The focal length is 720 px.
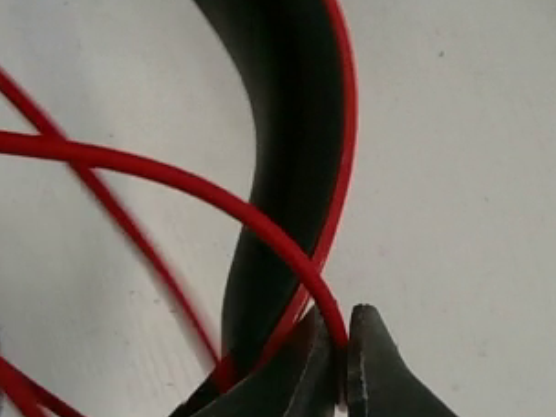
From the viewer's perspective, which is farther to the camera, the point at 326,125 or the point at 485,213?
the point at 485,213

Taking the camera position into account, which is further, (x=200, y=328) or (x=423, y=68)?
(x=423, y=68)

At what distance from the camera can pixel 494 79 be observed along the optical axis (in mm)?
376

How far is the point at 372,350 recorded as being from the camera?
0.111 metres

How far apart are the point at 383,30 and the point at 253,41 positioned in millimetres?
220

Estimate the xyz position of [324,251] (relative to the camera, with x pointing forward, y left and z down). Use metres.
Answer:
(0.131, -0.009, 0.008)

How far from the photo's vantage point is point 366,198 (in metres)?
0.342

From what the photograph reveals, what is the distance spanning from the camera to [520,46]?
385mm

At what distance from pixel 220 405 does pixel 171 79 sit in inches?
9.61

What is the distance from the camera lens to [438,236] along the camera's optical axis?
0.352m

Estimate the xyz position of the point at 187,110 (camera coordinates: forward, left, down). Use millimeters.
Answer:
(320, 38, -42)

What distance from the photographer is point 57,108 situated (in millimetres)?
303

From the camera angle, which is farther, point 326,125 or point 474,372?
point 474,372

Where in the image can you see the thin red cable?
(63, 149)

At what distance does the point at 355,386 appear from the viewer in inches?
3.93

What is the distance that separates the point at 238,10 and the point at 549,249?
0.276 m

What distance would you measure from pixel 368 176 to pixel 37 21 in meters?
0.156

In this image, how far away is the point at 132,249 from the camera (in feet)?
0.998

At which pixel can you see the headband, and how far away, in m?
(282, 32), 0.146 m
